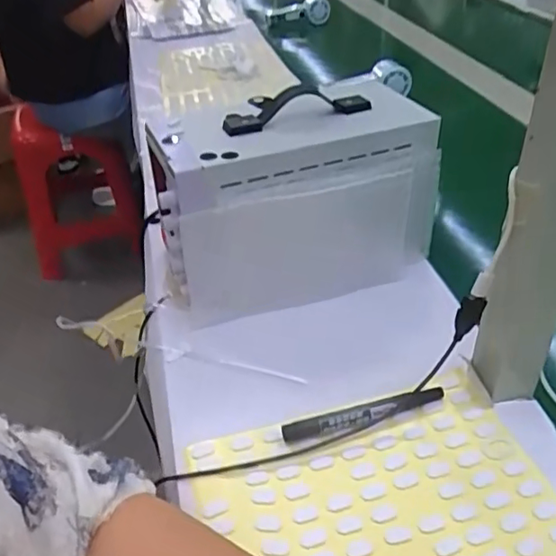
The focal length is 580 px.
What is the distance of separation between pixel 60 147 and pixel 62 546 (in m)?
1.62

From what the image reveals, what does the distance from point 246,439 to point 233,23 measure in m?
1.22

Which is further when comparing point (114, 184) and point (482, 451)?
point (114, 184)

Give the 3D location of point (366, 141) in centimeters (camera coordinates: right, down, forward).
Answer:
(8.1, -12.4, 52.9)

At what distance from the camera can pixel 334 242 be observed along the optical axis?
0.55 m

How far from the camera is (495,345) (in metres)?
0.46

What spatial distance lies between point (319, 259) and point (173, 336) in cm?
15.4

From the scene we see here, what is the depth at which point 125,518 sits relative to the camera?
336mm

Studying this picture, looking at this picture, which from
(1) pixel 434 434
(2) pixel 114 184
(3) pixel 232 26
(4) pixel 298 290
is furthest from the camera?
(2) pixel 114 184

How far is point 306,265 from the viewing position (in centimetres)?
55.0

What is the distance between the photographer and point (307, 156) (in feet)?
1.70

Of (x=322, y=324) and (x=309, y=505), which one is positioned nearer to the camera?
(x=309, y=505)

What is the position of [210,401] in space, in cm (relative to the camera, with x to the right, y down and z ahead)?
(-6.3, 11.4, 53.7)

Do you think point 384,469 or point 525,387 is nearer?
point 384,469

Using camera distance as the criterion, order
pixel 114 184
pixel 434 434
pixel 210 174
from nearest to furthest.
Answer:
pixel 434 434
pixel 210 174
pixel 114 184

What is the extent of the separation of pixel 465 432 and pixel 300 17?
1.26 metres

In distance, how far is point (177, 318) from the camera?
56.4cm

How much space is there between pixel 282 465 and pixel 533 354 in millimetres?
211

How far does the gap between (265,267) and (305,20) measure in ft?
3.70

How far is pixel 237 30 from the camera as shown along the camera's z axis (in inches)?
54.34

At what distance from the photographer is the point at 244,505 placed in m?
0.40

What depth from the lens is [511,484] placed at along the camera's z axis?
1.326ft

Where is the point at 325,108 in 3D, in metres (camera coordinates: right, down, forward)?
(0.046, -0.165, 0.567)
